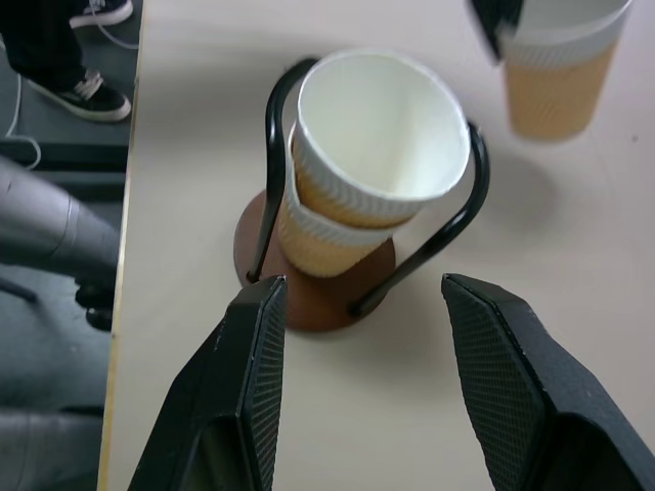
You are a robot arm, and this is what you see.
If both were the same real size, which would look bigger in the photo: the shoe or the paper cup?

the paper cup

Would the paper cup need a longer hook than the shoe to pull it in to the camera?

no

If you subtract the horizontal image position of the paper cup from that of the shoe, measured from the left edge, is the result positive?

no

